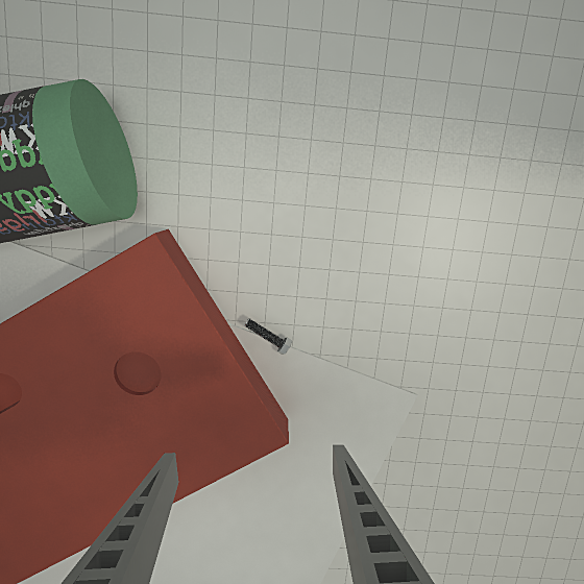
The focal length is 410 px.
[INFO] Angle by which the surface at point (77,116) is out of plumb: 0°
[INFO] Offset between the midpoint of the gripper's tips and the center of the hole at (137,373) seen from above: 2.7 inches
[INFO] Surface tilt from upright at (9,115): 58°
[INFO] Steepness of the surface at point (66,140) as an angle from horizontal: 4°
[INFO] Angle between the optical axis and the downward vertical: 13°
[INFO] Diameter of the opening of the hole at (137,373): 1.0 inches
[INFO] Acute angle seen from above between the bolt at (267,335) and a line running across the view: 34°
